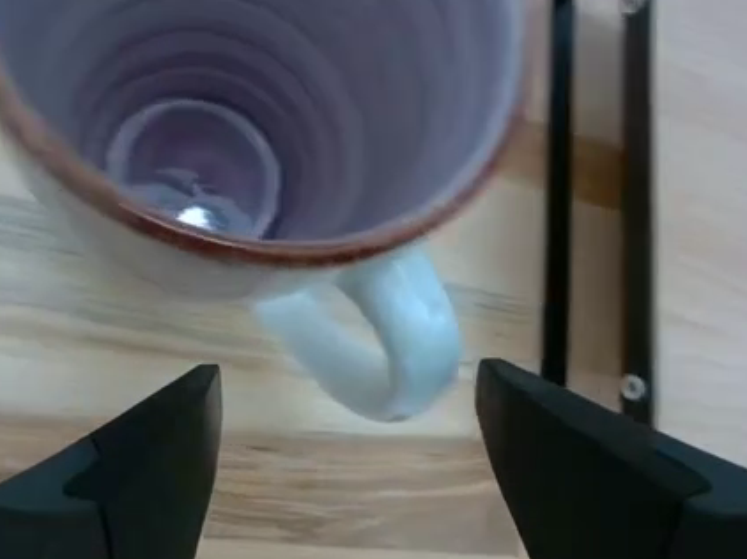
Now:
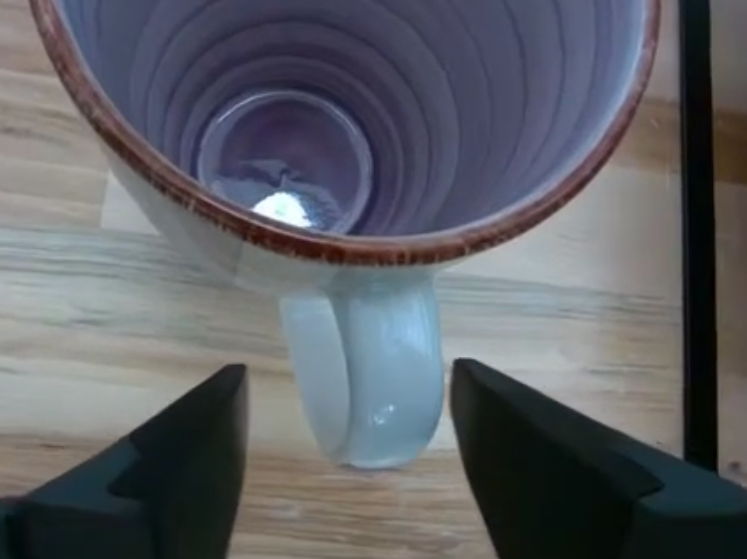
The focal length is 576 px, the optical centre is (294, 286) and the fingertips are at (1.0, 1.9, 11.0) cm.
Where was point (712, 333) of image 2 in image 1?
[564, 330]
